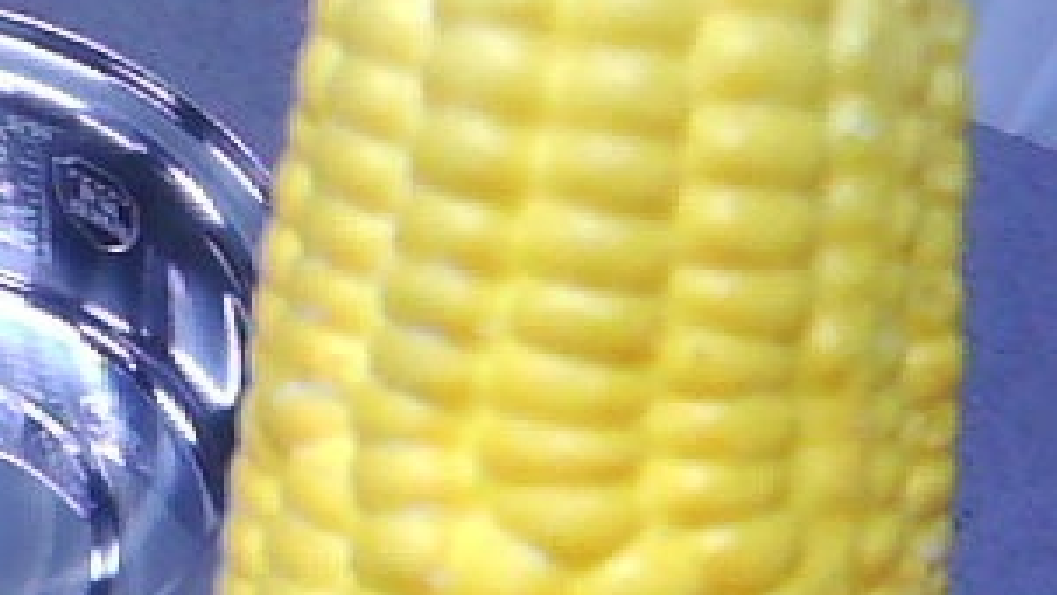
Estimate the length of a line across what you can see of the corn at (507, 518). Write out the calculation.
Actual span ≈ 4.1 cm
Endpoints: (237, 504), (947, 541)
Span in pixels = sqrt((947 - 237)^2 + (541 - 504)^2) = 711 px
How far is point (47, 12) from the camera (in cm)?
63.8
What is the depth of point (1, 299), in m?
0.47
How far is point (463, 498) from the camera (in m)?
0.09
